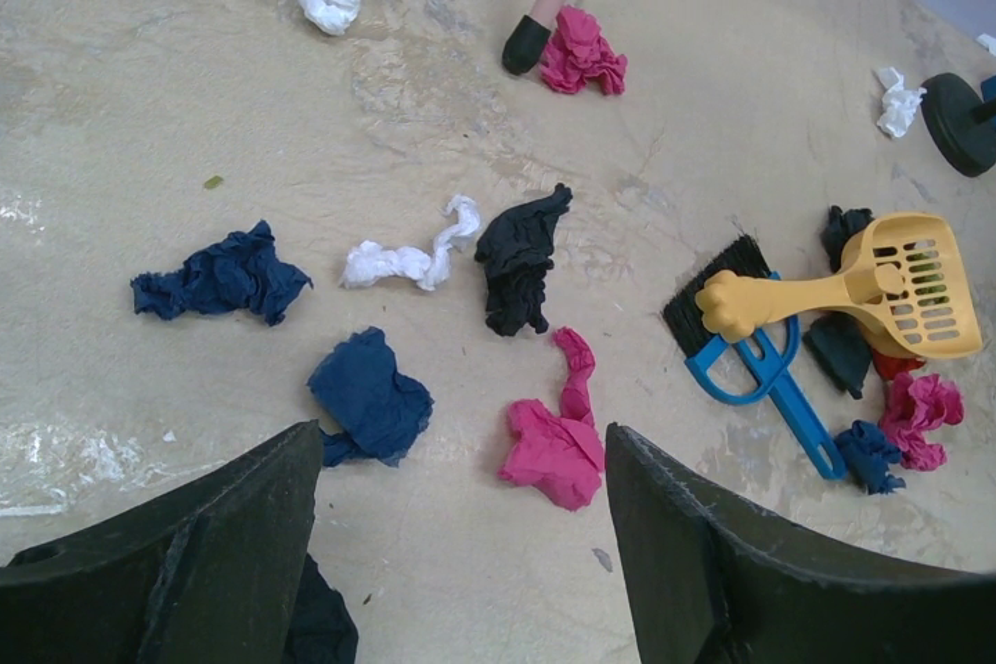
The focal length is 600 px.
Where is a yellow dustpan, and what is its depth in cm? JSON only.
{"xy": [898, 287], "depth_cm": 38.9}
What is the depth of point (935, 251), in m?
0.427
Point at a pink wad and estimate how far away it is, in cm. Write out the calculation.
Position in the image: (552, 464)
Opposite edges: (508, 409), (594, 423)
Span in pixels = sqrt((594 - 508)^2 + (423 - 409)^2) = 87 px
Physical span ≈ 4.1 cm
Depth = focal length * physical span / span in pixels = 600 * 4.1 / 87 = 28.3 cm
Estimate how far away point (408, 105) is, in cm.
29.1
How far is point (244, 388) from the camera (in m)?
0.223
